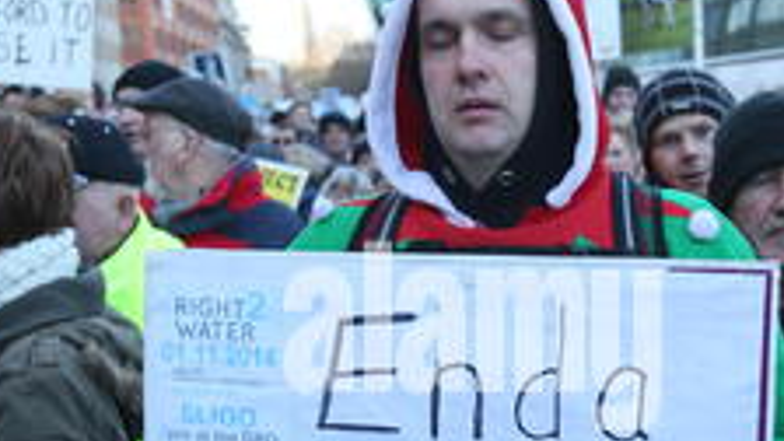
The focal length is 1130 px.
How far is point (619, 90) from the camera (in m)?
5.809
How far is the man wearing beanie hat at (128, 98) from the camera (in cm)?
435.7
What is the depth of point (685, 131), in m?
3.180
